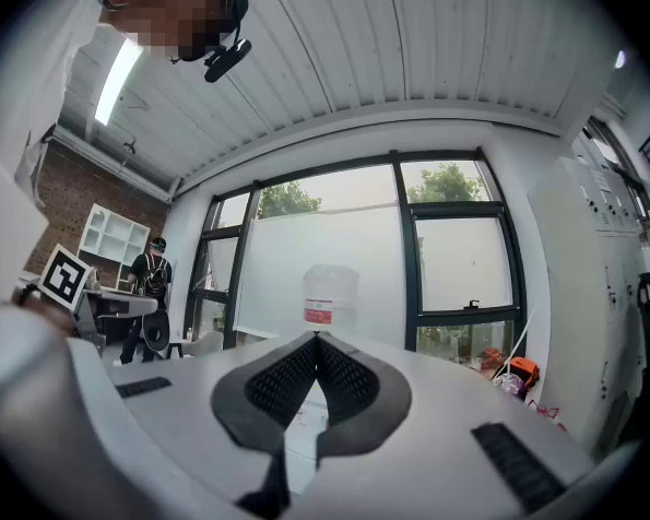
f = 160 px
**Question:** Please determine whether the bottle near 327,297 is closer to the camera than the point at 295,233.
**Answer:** yep

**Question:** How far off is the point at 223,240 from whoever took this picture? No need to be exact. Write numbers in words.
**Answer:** two hundred centimetres

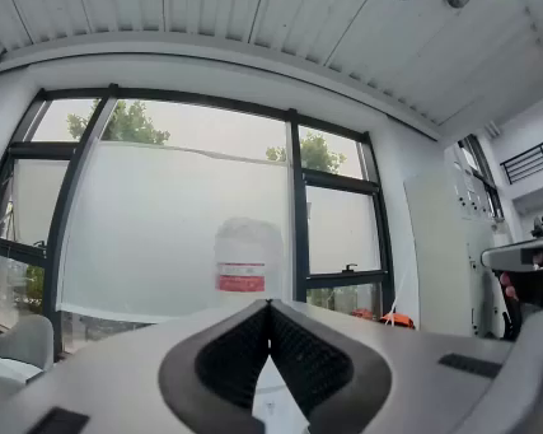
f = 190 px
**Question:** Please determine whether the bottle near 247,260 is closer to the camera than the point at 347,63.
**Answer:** yep

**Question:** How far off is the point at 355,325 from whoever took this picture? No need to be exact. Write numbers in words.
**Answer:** seven centimetres

